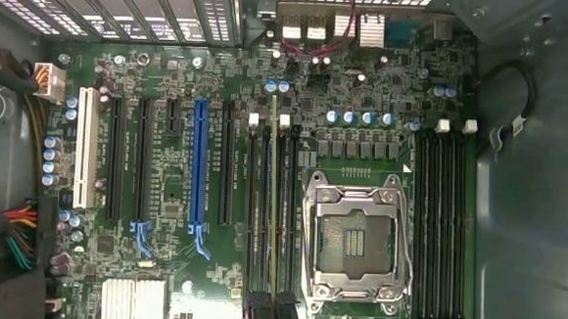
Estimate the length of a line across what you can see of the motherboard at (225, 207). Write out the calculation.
Real size ~ 30.6 cm
Edges: (60, 212), (474, 200)
Size in the image = sqrt((474 - 60)**2 + (212 - 200)**2) = 414 px
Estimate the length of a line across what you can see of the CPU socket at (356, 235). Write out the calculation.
Real size ~ 8.3 cm
Edges: (356, 186), (356, 300)
Size in the image = 300 - 186 = 114 px
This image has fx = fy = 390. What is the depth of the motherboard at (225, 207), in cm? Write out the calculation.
Distance = focal length * real size / size in the image = 390 * 30.6 / 414 = 28.8 cm
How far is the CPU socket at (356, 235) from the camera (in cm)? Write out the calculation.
Distance = focal length * real size / size in the image = 390 * 8.3 / 114 = 28.4 cm
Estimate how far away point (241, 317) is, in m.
0.279
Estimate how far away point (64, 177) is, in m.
0.284
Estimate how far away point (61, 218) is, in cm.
27.6
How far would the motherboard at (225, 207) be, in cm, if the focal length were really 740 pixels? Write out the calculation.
Distance = focal length * real size / size in the image = 740 * 30.6 / 414 = 54.7 cm
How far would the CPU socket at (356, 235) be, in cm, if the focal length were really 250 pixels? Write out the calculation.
Distance = focal length * real size / size in the image = 250 * 8.3 / 114 = 18.2 cm
